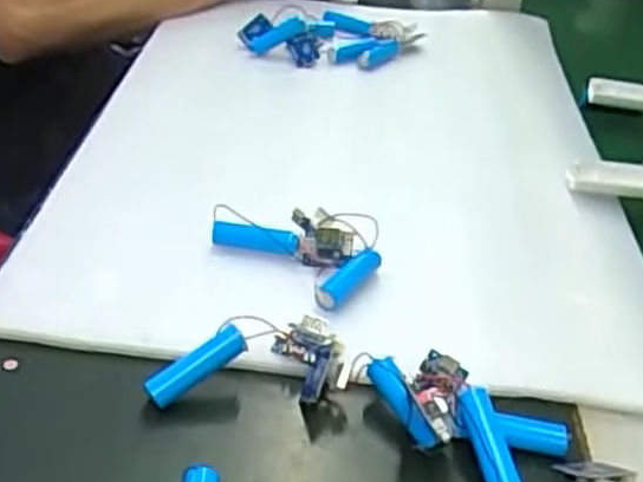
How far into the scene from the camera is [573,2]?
1.134 m

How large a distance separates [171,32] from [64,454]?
1.534ft

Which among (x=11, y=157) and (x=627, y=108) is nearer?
(x=627, y=108)

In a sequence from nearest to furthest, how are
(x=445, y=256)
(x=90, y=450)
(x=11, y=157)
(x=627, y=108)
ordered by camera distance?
(x=90, y=450), (x=627, y=108), (x=445, y=256), (x=11, y=157)

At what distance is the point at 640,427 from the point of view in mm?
423

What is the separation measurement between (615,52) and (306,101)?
0.633 meters

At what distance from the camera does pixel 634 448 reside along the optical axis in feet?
1.346

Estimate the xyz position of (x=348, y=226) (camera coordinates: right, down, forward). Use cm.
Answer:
(1.5, -0.8, 49.2)

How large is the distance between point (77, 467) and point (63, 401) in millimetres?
42

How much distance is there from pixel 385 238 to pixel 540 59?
8.45 inches

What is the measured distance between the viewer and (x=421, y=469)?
39.1 centimetres

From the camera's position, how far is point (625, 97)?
0.727 m

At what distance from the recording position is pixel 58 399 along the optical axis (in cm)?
41.0

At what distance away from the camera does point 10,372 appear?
0.417 m

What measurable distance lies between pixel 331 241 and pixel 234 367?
0.100 meters

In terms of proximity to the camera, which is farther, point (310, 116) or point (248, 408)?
point (310, 116)

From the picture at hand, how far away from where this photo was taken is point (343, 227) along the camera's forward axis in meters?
0.492

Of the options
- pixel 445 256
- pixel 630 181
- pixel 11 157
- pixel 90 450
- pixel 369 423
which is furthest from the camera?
pixel 11 157

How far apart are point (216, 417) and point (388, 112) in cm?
42.6

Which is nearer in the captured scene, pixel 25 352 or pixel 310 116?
pixel 25 352

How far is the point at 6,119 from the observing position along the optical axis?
100.2 centimetres

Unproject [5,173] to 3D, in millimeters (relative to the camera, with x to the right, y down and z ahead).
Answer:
(-379, -82, 1052)

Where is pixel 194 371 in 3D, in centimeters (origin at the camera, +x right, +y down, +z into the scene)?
(-5.8, 5.9, 39.9)
